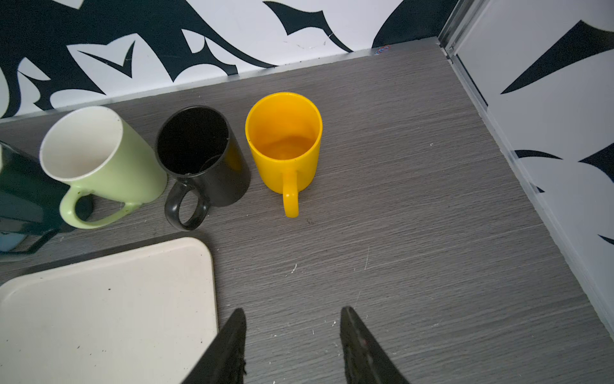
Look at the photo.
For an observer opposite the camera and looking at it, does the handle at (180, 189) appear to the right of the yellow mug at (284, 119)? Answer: Yes
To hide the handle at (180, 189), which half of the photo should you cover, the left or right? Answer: Left
